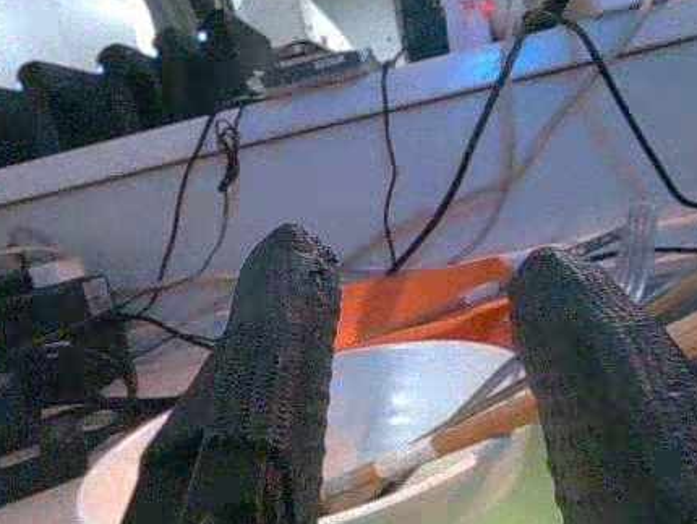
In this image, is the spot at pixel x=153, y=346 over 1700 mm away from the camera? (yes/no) no
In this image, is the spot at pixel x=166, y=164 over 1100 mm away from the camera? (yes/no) no
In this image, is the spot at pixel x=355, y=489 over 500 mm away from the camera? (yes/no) no
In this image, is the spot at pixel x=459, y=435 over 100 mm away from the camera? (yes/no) yes
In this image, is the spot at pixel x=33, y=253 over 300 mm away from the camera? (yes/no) yes
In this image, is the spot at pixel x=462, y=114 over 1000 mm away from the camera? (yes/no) no
